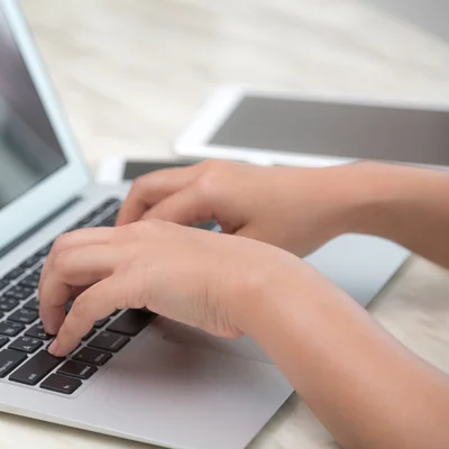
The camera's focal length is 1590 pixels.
Operator: depth check: the laptop key at pixel (x=36, y=368) vs the spot at (x=227, y=100), which is farther
Answer in a sentence.
Robot: Out of the laptop key at pixel (x=36, y=368) and the spot at (x=227, y=100), the one further from the camera is the spot at (x=227, y=100).
Operator: Is the laptop keyboard at pixel (x=23, y=333) or the spot at (x=347, y=152) the nearer one? Answer in a sentence.
Robot: Looking at the laptop keyboard at pixel (x=23, y=333) and the spot at (x=347, y=152), what sits nearer the lens is the laptop keyboard at pixel (x=23, y=333).
Operator: Camera distance of the laptop trackpad? No need to be exact. Answer in a sentence.
Robot: The estimated depth of the laptop trackpad from the camera is 886 mm.
Operator: depth from camera for the spot at (x=129, y=336)
No need to be exact. Answer in a sentence.
Robot: Measured from the camera, the spot at (x=129, y=336) is 890 mm away.
Operator: Camera distance of the spot at (x=9, y=327)? No need to be exact. Answer in a sentence.
Robot: The range from the camera to the spot at (x=9, y=327) is 897 mm.
Operator: Now find how far the spot at (x=9, y=327) is from the laptop keyboard at pixel (x=23, y=333). No need to be exact. Answer in a sentence.
Robot: Between the laptop keyboard at pixel (x=23, y=333) and the spot at (x=9, y=327), the distance is 10 mm.
